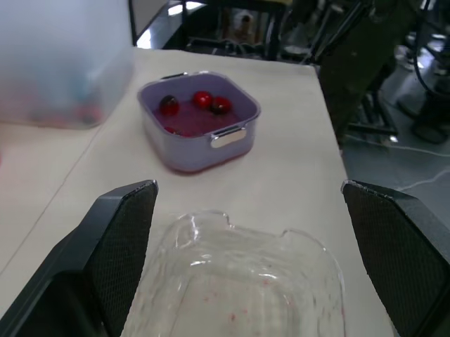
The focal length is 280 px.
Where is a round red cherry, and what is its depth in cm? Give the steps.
Pixel: (202, 98)
Endpoints: (192, 100), (212, 100)
Span in the image = 212 − 192 = 20 px
Real span ≈ 3.3 cm
Depth = focal length × real span / span in the image = 280 × 3.3 / 20 = 46.2 cm
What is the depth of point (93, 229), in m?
0.06
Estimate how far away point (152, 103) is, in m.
0.42
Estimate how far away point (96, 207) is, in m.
0.07
